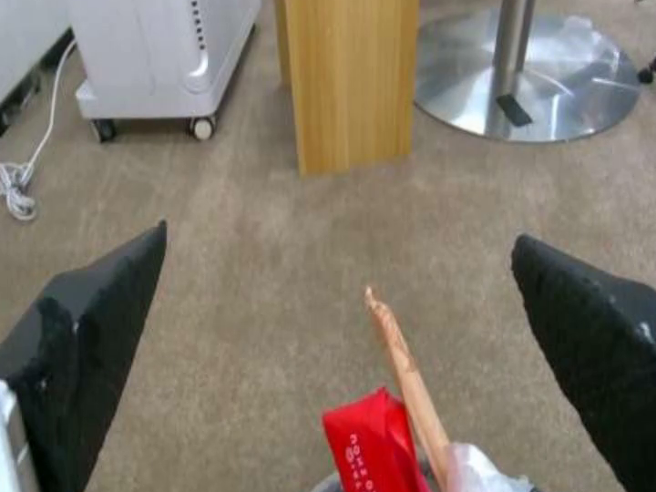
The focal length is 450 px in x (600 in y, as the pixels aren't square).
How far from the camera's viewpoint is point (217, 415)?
603 mm

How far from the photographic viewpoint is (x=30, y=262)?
0.815m

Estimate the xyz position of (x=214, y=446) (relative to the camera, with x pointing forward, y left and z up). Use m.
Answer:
(0.576, 0.148, -0.196)

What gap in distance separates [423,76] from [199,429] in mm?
781

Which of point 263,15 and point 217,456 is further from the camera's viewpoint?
point 263,15

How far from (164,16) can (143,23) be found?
4.9 centimetres

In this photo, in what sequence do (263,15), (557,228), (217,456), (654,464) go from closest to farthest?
(654,464) → (217,456) → (557,228) → (263,15)

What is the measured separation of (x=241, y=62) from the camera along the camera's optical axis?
1236 mm

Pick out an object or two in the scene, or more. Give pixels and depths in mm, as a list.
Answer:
- red wrapper (374, 463): 233 mm

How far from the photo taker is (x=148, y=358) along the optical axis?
0.670 meters

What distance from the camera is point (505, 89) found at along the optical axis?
0.989 metres

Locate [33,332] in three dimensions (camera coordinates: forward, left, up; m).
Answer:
(0.081, 0.056, -0.012)

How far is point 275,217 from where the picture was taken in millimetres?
833

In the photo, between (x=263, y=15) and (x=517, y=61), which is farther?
(x=263, y=15)

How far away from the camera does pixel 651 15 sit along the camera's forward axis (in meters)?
1.158

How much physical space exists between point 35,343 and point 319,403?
54.5cm

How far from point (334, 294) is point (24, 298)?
0.551m

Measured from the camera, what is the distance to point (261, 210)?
33.52 inches
